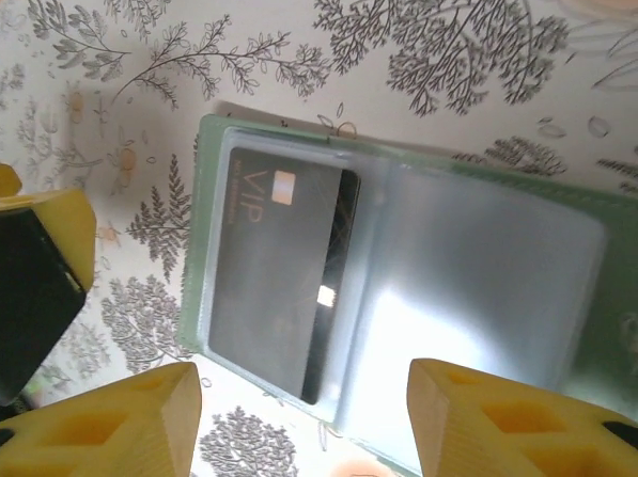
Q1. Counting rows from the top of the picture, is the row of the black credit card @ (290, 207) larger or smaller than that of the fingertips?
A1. The row number is smaller for the black credit card @ (290, 207).

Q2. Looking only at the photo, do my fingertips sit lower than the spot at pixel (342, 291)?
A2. Yes.

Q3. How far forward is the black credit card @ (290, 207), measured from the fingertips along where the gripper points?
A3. In the gripper's forward direction, the gap from the tips to the black credit card @ (290, 207) measures 0.066 metres.

